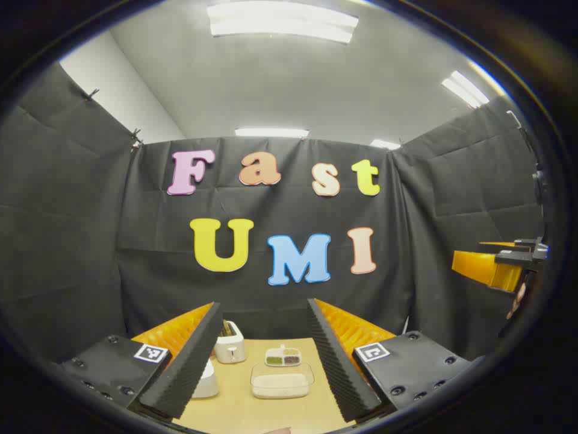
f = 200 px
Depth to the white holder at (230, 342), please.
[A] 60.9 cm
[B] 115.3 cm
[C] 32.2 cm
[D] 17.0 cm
A
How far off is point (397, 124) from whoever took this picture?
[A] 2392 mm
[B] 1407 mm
A
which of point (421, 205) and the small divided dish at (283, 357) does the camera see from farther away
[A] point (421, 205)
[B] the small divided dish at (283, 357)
A
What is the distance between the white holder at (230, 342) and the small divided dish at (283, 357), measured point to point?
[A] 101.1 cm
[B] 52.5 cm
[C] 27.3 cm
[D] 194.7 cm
C
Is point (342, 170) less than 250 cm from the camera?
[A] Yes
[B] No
A
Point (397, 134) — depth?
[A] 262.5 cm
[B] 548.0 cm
A
